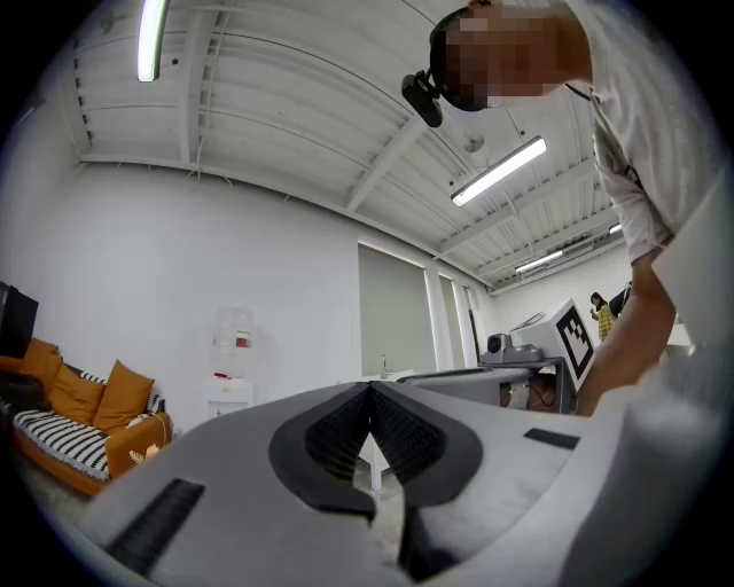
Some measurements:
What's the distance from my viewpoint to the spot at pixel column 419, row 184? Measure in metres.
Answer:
Looks like 1.93 m.
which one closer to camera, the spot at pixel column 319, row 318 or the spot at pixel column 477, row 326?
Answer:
The spot at pixel column 319, row 318.
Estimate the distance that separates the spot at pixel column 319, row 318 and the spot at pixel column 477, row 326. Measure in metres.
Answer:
3.88 m or so.
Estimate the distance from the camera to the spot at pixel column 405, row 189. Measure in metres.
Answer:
2.01 m from the camera.
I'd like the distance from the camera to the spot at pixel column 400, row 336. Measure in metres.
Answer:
Around 2.25 m.
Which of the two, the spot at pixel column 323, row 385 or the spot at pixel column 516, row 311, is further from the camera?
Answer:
It's the spot at pixel column 516, row 311.
